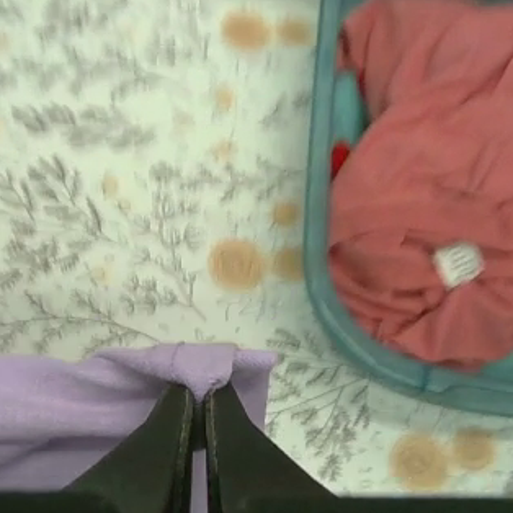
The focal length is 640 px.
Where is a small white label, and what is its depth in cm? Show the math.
Pixel: (458, 262)
Edge pixels: (438, 271), (480, 257)
Size in the image = √((480 - 438)² + (271 - 257)²) = 44 px
Actual size ≈ 2.7 cm
Depth = focal length · actual size / size in the image = 640 · 2.7 / 44 = 39.3 cm
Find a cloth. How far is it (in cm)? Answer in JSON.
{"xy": [484, 151], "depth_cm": 42.0}
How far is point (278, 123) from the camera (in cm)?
49.5
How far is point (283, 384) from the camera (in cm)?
43.2
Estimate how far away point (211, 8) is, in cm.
52.1
